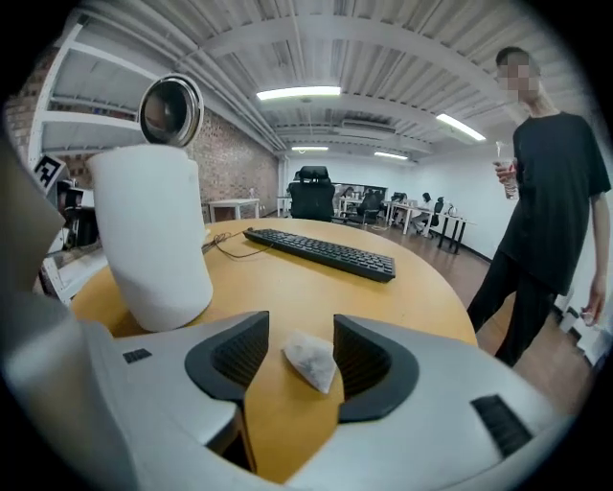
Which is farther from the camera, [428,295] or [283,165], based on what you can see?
[283,165]

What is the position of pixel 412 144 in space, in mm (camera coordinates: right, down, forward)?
(3171, -2945, 3121)

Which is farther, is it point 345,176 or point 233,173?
point 345,176

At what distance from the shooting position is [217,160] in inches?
81.03

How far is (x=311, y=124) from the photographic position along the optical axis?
320.6 centimetres

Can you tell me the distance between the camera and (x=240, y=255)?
0.369 m

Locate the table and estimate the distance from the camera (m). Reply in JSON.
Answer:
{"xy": [288, 279], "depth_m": 0.282}

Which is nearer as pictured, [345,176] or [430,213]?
[430,213]

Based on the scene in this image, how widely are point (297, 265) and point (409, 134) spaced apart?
498.6cm

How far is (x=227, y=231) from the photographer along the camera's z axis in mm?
566

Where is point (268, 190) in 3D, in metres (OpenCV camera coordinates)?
(-1.182, -1.852, 4.641)

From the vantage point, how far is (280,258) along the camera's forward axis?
36.5 centimetres

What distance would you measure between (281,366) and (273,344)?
1.19 inches

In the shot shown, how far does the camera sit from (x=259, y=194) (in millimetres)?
3933

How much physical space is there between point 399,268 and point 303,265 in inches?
9.79

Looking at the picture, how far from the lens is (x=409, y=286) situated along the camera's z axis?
257mm

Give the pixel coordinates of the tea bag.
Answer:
[308, 362]

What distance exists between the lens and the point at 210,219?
2124 mm

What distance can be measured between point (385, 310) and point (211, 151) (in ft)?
9.196
